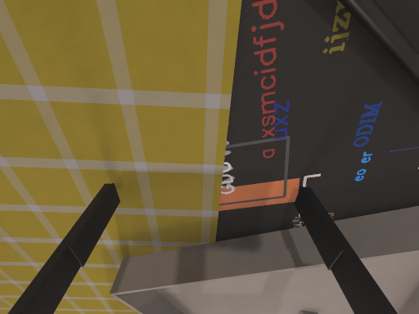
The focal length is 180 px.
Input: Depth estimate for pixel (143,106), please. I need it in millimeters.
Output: 68 mm
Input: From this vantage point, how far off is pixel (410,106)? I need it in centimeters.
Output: 6.9 cm
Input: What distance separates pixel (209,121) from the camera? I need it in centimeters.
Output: 7.2 cm
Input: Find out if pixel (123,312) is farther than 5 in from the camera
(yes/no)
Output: Yes
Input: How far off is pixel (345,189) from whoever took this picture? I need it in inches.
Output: 3.7 in
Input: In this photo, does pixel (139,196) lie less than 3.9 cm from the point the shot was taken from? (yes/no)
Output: No
